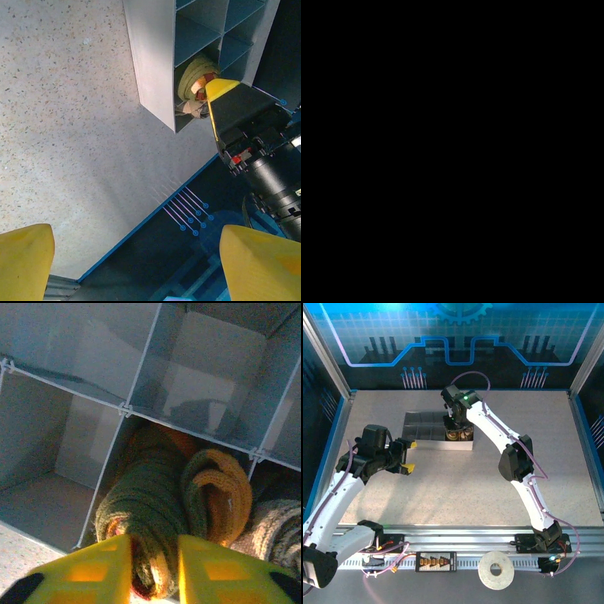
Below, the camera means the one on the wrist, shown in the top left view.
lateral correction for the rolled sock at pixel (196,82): right
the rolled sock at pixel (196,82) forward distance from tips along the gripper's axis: 8.7 inches
